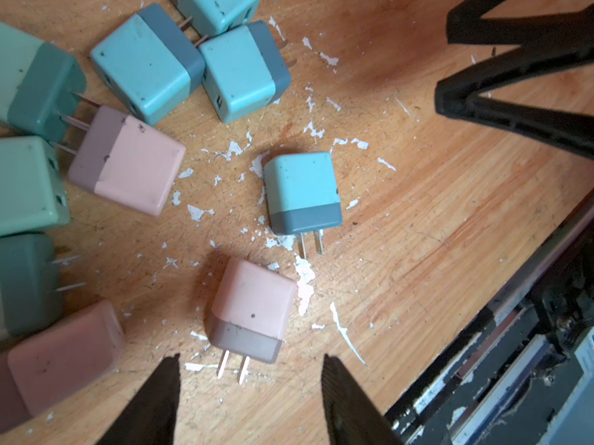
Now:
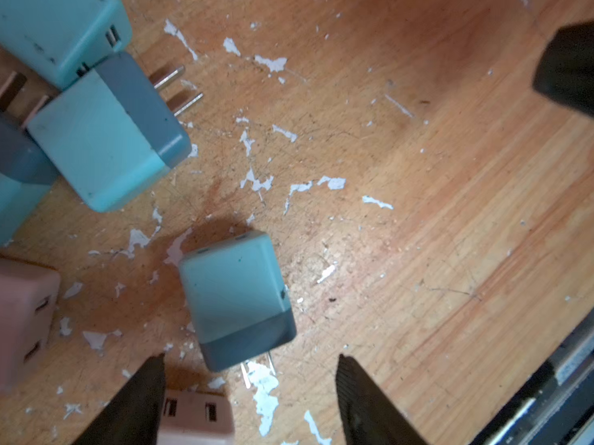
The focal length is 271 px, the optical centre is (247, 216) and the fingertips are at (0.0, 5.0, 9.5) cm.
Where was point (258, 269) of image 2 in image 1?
[325, 171]
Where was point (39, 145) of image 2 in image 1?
[205, 59]
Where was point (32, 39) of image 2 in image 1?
out of view
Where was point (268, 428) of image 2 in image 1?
[304, 310]
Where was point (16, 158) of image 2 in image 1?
[192, 62]
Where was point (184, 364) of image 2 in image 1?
[253, 246]
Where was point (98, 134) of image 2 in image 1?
[242, 62]
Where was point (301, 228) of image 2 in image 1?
[338, 168]
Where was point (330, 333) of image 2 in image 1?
[351, 248]
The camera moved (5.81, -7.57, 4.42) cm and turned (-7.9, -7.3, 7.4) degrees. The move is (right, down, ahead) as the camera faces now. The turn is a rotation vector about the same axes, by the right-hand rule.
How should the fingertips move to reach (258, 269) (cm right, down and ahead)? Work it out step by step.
Same point in image 1: (325, 171)
Lens distortion: small
With the camera's turn undone = (325, 171) rotated by (7.9, 7.3, -7.4) degrees = (358, 115)
Disparity in y = 115 − 269 = -154 px
Pixels from centre = 115 − 216 = -101 px
Depth = (focal length × move down − pixels from centre × move ahead) ÷ disparity = (271 × (-7.57) − (-101) × 4.42) ÷ (-154) = (-2051.47 − (-446.42)) ÷ (-154) = -1605.05 ÷ (-154) = 10.4 cm
Right of the camera = (x − centre x) × depth ÷ focal length = (258 − 247) × 10.4 ÷ 271 = 0.4 cm
Down from the camera = (y − centre y) × depth ÷ focal length = (269 − 216) × 10.4 ÷ 271 = 2.0 cm
From the fingertips = (right, down, depth) − fingertips = (0.4, 2.0, 10.4) − (0.0, 5.0, 9.5) = (0.4, -3.0, 0.9) cm
Between the fingers? no
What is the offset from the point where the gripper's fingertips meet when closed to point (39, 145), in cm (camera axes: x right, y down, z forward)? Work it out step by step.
Same point in image 1: (205, 59)
Lens distortion: small
With the camera's turn undone = (205, 59) rotated by (7.9, 7.3, -7.4) degrees = (214, 13)
Disparity in x = 214 − 39 = 175 px
Pixels from centre = 214 − 247 = -33 px
Depth = (focal length × move right − pixels from centre × move ahead) ÷ disparity = (271 × 5.81 − (-33) × 4.42) ÷ 175 = (1574.51 − (-145.86)) ÷ 175 = 1720.37 ÷ 175 = 9.8 cm
Right of the camera ≈ -7.6 cm
Down from the camera ≈ -2.4 cm
From the fingertips = (right, down, depth) − fingertips = (-7.6, -2.4, 9.8) − (0.0, 5.0, 9.5) = (-7.6, -7.4, 0.3) cm
Between the fingers? no
